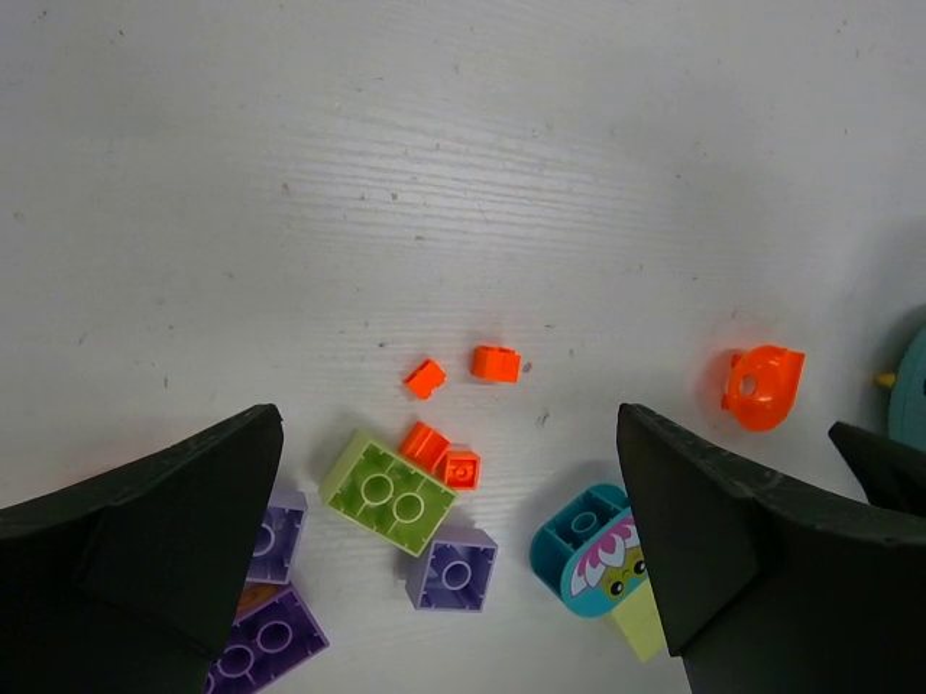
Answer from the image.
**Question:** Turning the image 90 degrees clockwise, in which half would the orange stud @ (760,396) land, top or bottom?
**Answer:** bottom

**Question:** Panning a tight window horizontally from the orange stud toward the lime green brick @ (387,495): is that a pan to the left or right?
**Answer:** left

